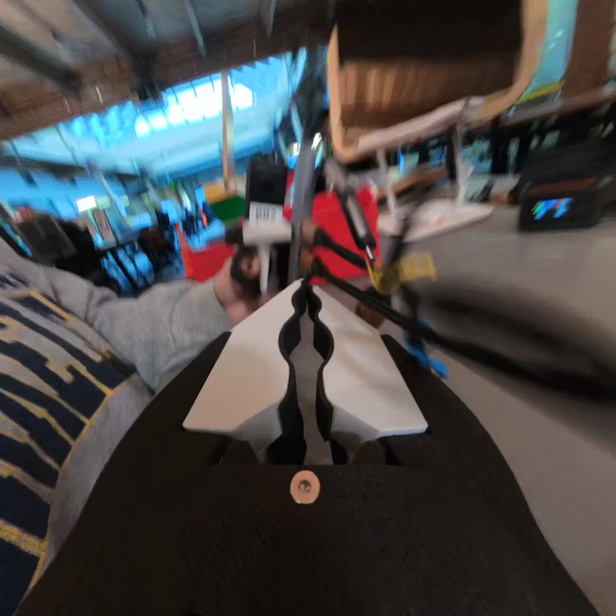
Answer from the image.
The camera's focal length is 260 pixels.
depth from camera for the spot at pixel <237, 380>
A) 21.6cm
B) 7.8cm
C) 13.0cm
B)
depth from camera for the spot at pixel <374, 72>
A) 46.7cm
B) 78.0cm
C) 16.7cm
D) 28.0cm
A)
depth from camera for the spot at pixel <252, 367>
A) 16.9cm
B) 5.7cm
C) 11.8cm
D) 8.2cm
D)
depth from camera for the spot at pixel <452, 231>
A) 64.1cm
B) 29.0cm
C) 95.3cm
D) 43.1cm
D)
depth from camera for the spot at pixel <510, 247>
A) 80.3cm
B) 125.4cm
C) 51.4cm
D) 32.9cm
D)
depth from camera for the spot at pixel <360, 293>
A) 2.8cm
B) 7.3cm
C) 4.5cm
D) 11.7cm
D)
